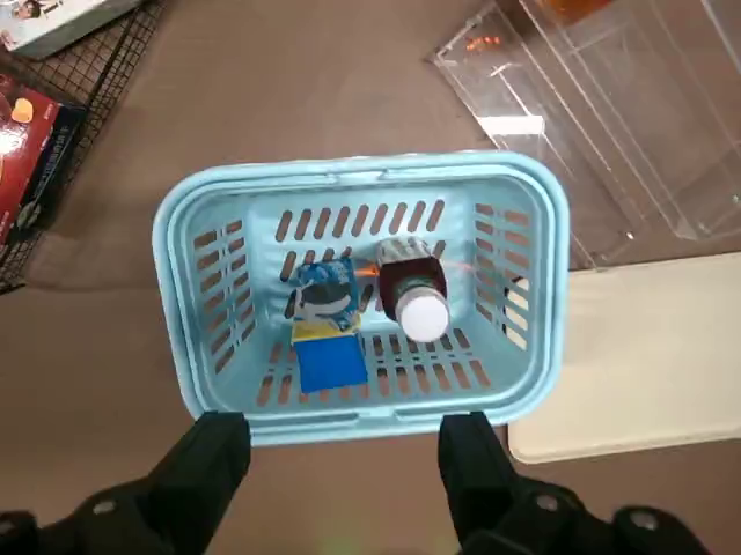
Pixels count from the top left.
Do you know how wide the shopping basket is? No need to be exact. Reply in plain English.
32 cm, roughly.

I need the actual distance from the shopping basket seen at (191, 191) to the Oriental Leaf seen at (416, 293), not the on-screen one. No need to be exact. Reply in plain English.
I get 18 cm.

